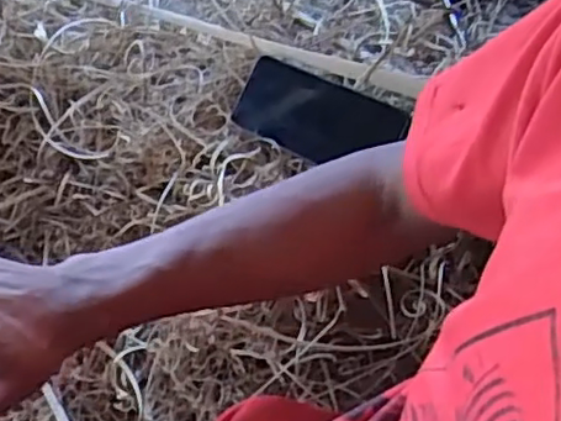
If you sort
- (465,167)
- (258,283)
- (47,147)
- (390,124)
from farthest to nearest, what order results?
(47,147), (390,124), (258,283), (465,167)

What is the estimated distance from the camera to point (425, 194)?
448 millimetres

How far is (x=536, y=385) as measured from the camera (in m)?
0.276

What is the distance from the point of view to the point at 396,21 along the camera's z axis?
2.939ft

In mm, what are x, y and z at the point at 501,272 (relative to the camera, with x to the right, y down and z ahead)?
(87, 24, 317)

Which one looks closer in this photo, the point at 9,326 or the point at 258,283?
the point at 9,326

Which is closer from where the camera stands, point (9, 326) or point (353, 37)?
point (9, 326)

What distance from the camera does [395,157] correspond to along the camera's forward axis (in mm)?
504

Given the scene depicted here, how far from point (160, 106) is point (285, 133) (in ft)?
0.460

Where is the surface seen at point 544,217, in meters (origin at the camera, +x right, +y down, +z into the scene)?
(0.100, 0.003, 0.304)

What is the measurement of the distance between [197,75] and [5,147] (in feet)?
0.736

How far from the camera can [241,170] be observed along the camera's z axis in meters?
0.775

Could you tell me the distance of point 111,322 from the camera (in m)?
0.465

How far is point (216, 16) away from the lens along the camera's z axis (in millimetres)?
875

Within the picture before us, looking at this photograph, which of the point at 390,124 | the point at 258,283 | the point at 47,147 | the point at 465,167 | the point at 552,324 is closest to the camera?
the point at 552,324

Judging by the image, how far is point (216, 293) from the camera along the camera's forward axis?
19.32 inches

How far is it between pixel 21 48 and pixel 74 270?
458mm

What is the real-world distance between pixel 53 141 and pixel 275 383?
0.332 meters

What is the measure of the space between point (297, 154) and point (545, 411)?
1.666 feet

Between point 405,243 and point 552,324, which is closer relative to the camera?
point 552,324

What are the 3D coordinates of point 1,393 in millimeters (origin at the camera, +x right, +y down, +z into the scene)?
(-146, 95, 403)

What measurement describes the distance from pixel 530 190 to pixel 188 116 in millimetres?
516

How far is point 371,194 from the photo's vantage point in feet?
1.597
